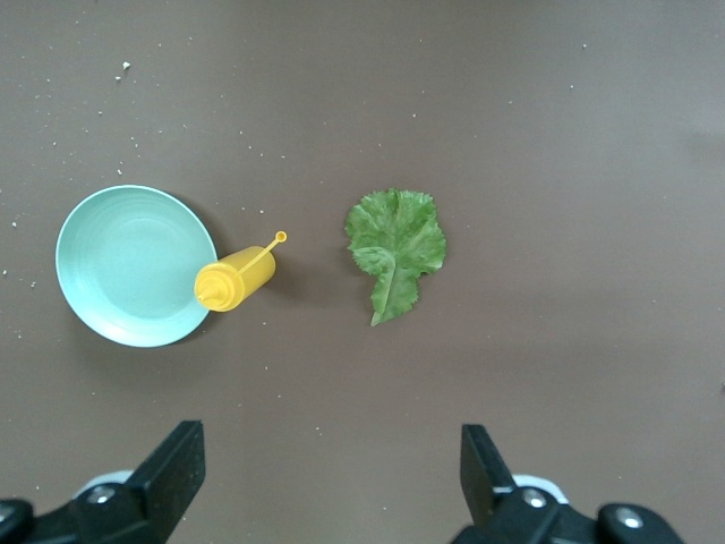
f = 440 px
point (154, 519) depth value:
11.5cm
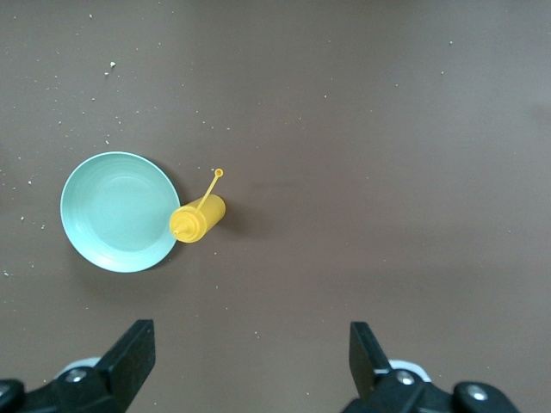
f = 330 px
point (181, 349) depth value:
59.7cm
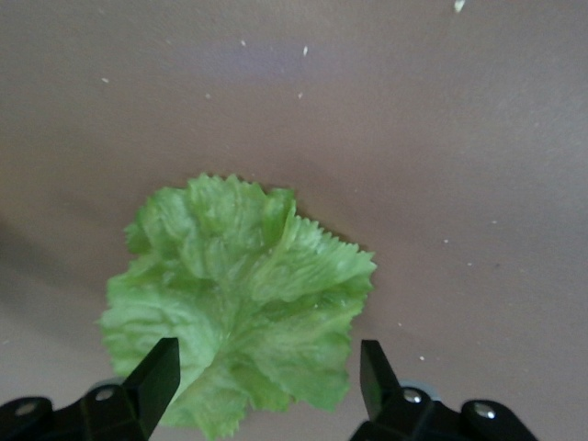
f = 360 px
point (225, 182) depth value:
15.2cm
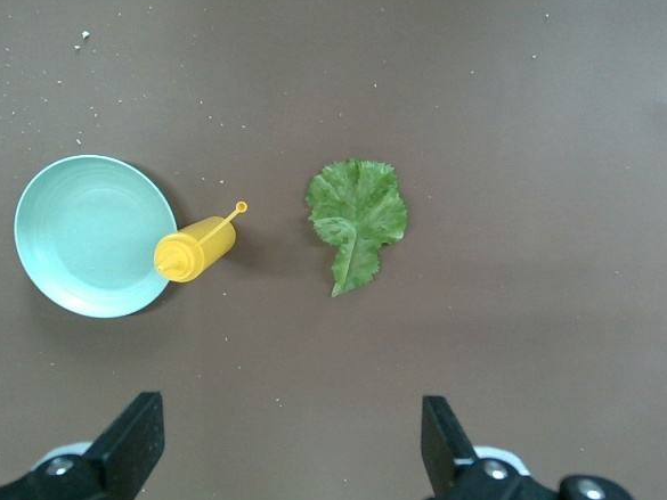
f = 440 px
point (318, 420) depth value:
59.6cm
